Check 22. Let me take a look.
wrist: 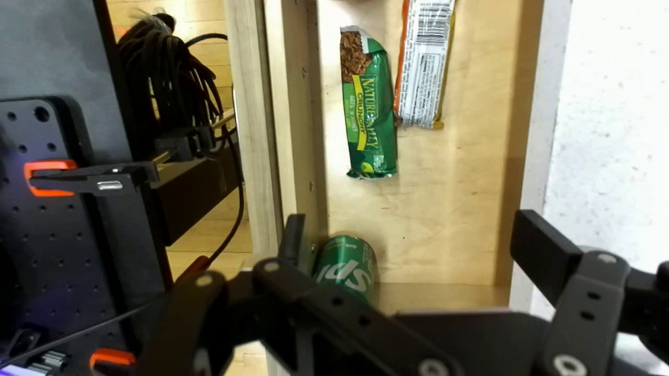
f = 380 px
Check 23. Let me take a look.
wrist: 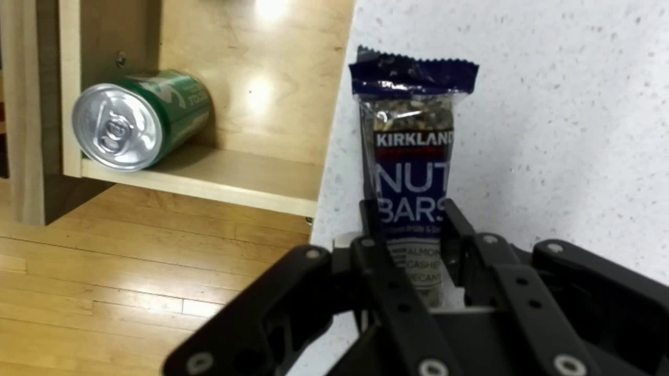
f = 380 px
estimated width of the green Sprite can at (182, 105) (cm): 5.7
